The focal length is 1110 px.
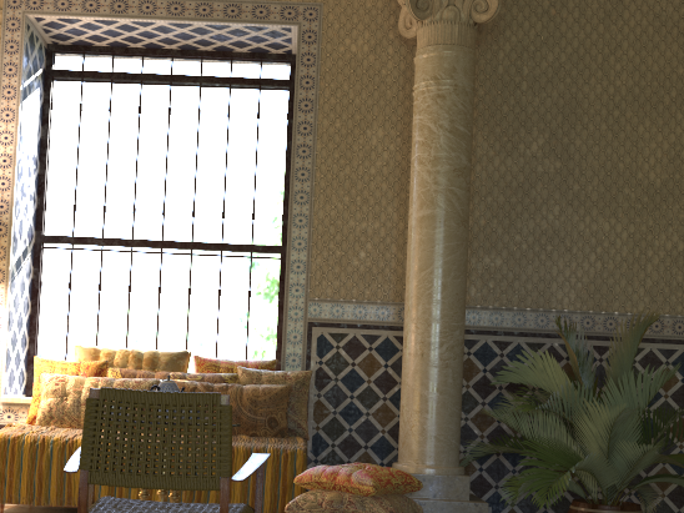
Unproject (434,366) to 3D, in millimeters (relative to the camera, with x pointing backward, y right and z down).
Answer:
(-10195, 853, 1015)

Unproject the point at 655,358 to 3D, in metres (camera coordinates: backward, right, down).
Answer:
(-11.21, 3.13, 1.03)

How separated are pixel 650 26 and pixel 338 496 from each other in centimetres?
605

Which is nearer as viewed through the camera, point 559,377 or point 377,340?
point 559,377

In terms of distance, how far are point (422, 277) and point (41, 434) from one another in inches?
148

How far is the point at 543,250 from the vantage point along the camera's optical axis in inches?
445

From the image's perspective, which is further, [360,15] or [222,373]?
[360,15]

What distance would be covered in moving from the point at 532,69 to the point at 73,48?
502 centimetres

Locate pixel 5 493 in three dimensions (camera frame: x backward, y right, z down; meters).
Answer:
(-9.52, -2.98, 2.10)

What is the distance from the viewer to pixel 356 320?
11.2 m

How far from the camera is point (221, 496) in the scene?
4608 millimetres

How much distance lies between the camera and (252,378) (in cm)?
1059

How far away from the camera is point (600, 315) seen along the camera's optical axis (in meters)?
11.2

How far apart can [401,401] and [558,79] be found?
12.2 ft

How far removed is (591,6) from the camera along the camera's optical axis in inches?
458

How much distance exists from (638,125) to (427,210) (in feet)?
8.55

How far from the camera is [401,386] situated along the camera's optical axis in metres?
10.4

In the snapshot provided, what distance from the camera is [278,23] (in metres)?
11.5

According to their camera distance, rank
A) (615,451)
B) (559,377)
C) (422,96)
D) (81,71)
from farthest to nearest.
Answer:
(81,71), (422,96), (559,377), (615,451)

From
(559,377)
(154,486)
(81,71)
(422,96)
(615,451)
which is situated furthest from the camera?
(81,71)

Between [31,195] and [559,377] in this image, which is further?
[31,195]

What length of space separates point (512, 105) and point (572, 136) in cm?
68

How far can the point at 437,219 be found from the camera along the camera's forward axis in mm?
10371
